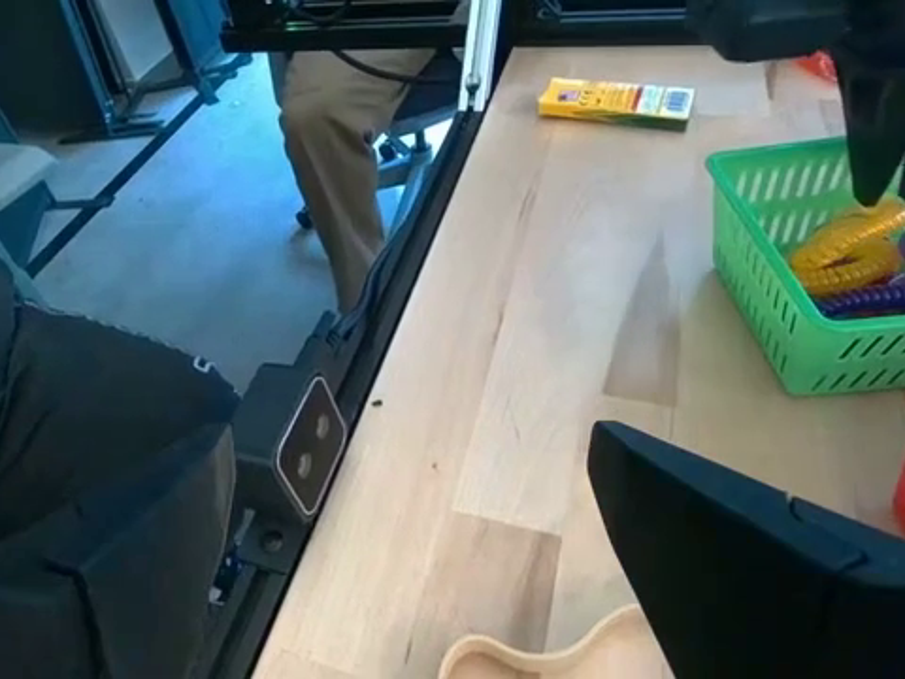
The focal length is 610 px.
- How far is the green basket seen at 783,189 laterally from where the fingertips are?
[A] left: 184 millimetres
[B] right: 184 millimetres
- B
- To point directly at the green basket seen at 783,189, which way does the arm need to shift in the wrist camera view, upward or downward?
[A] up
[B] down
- A
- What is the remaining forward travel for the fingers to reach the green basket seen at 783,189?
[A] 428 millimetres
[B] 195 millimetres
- B
